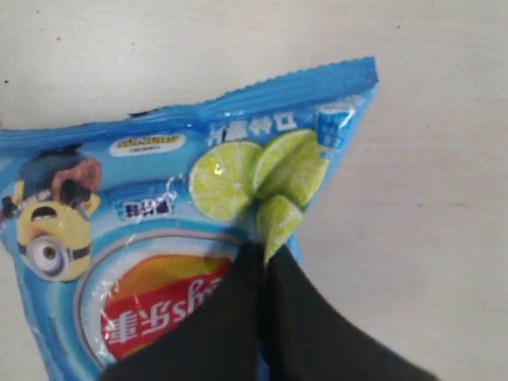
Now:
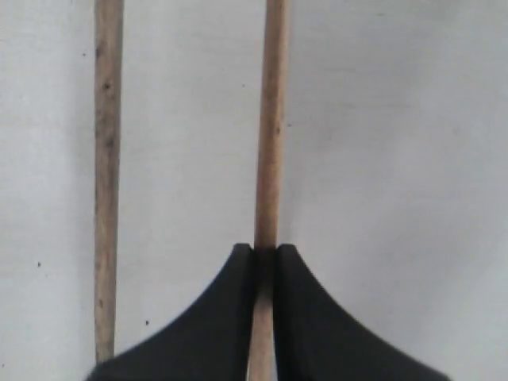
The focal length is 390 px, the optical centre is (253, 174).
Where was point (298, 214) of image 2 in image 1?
out of view
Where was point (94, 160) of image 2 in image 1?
out of view
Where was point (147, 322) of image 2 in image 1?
out of view
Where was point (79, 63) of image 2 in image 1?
out of view
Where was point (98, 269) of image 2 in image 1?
out of view
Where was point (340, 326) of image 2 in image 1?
on the gripper
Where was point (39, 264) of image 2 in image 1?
out of view
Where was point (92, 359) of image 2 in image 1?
out of view
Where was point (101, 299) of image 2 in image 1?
out of view
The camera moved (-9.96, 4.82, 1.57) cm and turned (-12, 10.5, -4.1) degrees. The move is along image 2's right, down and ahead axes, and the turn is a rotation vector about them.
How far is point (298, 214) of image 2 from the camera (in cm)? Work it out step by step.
Same point in image 1: out of view, so can't triangulate
Estimated depth ~ 15.6 cm
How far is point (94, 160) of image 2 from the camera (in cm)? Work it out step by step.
Same point in image 1: out of view, so can't triangulate
Estimated depth ~ 13.3 cm
